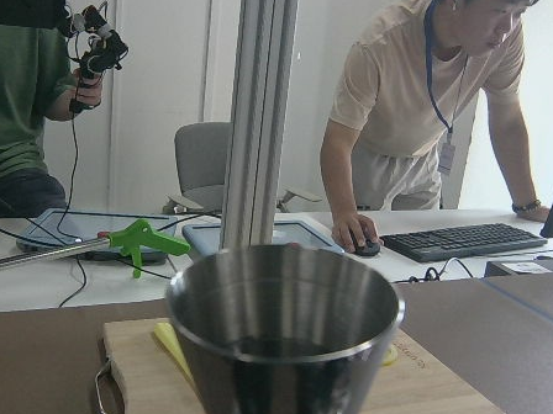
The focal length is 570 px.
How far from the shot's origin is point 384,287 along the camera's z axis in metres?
0.165

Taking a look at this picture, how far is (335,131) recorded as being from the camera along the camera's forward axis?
5.005ft

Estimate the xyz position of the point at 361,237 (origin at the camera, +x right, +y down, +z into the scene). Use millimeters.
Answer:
(187, 67, 1301)

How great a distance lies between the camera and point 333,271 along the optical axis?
182 mm

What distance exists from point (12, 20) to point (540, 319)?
41.33 inches

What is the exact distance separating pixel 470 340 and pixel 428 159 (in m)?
1.228

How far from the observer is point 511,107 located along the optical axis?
162.9cm

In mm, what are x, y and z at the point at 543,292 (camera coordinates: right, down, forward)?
(398, 128, 895)

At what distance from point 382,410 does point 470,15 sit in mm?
1052

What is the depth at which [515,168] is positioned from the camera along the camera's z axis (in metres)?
1.683

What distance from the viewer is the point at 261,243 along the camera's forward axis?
71.8 centimetres

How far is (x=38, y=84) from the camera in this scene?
1.541 m

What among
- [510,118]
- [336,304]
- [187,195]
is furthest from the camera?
[187,195]

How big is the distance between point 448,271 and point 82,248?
72.8 centimetres

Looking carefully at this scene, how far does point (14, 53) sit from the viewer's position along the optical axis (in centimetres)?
146.5

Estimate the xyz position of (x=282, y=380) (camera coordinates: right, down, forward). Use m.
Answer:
(0.001, 0.039, 0.133)

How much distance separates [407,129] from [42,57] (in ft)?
3.412

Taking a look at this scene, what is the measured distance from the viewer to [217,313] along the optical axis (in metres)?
0.177

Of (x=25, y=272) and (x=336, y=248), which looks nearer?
(x=25, y=272)

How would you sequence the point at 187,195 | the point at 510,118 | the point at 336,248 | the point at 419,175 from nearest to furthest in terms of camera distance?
1. the point at 336,248
2. the point at 510,118
3. the point at 419,175
4. the point at 187,195

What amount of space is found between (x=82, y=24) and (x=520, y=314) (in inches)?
38.74

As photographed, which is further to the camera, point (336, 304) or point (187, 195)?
point (187, 195)

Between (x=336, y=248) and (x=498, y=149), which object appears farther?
(x=498, y=149)
